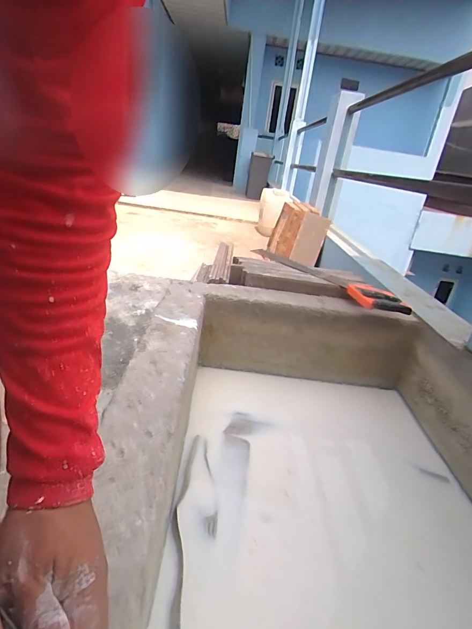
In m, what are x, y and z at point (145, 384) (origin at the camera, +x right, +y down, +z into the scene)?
(-0.141, 0.109, 0.544)

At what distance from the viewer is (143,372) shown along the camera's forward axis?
0.573 meters

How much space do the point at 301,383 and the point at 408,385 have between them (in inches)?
11.49

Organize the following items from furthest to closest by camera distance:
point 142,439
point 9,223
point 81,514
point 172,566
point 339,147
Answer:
point 339,147
point 172,566
point 142,439
point 81,514
point 9,223

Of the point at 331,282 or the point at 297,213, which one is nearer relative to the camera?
the point at 331,282

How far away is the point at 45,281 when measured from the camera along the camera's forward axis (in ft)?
0.769

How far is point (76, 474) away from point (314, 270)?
972 mm

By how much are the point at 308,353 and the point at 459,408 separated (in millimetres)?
383

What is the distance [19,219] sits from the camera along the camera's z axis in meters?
0.225

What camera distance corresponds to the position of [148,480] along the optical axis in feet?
1.284

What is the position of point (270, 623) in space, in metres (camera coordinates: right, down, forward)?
(0.046, 0.422, 0.474)

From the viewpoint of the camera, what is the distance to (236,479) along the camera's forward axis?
683 millimetres

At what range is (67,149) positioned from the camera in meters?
0.204

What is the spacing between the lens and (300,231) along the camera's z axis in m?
2.234

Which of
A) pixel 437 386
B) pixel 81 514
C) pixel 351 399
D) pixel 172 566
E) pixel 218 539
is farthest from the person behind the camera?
pixel 351 399

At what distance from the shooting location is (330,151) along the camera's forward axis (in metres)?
2.177

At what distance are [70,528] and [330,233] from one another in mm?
1892

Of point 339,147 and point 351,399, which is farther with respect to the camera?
point 339,147

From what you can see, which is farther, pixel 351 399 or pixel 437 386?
pixel 351 399

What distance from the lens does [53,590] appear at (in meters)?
0.217

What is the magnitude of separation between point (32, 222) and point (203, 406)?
0.686 m

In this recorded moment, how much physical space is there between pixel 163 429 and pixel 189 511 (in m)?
0.231

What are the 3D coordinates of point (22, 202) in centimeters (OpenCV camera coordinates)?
(-13.6, -7.1, 22.1)
